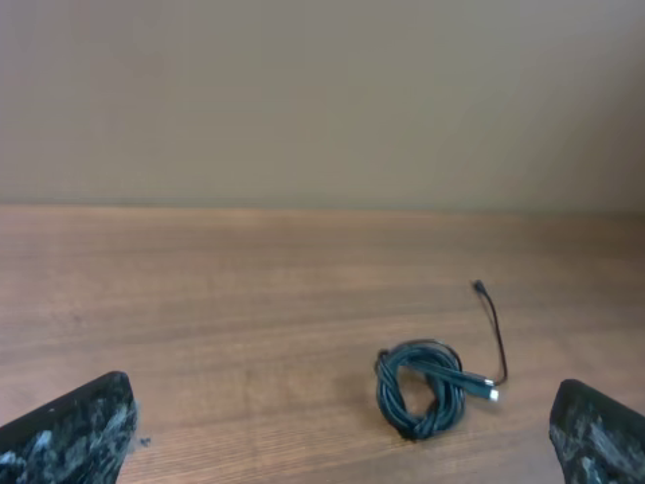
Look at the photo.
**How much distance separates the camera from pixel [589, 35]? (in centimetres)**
62.0 centimetres

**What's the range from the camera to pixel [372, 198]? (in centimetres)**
69.6 centimetres

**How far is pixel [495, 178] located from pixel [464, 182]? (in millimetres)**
61 millimetres

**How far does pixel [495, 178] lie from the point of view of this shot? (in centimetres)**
73.5 centimetres

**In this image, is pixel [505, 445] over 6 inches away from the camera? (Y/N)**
Y

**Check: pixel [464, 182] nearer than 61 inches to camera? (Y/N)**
Y

